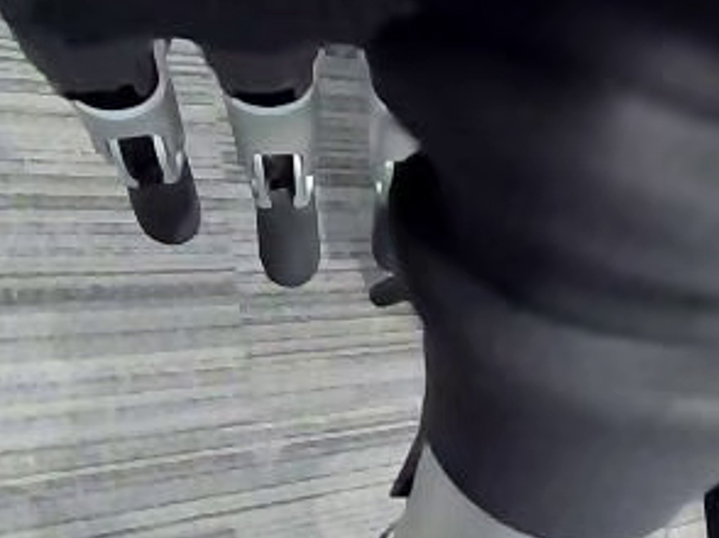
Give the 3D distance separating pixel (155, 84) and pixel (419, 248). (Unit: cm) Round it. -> 8
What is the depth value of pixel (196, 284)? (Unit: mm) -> 603
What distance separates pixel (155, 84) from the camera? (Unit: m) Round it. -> 0.14
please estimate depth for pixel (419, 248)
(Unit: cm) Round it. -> 7
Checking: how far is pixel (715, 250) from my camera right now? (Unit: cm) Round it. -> 6
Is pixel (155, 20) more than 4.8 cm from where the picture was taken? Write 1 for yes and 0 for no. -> 1
